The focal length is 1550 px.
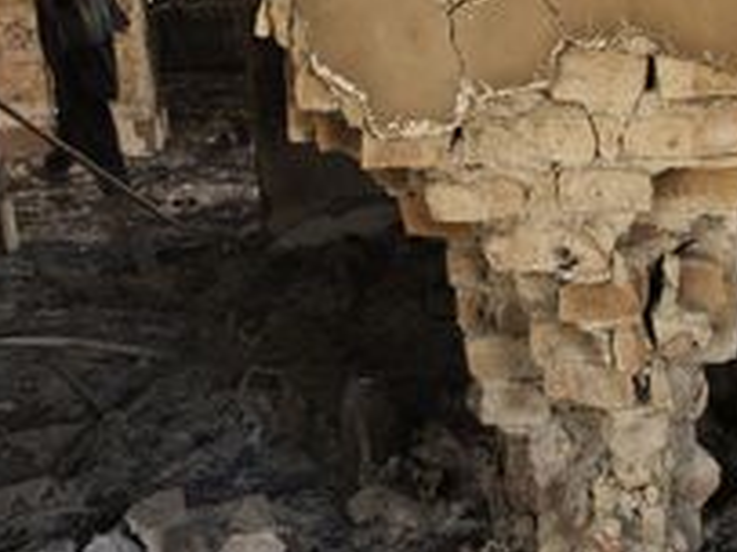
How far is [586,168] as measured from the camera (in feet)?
10.4

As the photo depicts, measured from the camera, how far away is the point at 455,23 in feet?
10.2

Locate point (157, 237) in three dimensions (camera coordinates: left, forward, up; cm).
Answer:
(108, 831, 20)

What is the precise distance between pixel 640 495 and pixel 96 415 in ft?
8.83

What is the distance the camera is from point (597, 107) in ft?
10.2

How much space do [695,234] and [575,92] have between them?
17.9 inches

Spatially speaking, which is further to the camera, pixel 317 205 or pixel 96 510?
pixel 317 205

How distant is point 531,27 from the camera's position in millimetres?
3086

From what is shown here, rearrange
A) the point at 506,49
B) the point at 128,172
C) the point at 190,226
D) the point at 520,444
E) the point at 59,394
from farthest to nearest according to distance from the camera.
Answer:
the point at 128,172, the point at 190,226, the point at 59,394, the point at 520,444, the point at 506,49

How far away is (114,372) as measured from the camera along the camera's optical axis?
6.06 m

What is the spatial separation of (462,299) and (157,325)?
3191 millimetres

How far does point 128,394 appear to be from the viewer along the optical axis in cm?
582

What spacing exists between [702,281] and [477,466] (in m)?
1.43

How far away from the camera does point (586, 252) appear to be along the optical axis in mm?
3234

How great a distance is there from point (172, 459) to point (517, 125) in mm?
2477

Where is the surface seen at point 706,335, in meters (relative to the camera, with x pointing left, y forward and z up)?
(-0.74, 3.36, -0.13)

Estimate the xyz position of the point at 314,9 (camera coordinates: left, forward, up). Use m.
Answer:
(0.10, 3.18, 0.54)

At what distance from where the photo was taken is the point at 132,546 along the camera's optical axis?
4456 mm

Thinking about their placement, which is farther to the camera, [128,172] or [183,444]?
[128,172]

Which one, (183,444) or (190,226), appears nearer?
(183,444)

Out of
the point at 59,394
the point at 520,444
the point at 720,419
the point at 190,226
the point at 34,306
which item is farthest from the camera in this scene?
the point at 190,226

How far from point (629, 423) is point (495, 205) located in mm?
596

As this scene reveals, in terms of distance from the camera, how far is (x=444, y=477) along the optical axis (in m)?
4.59
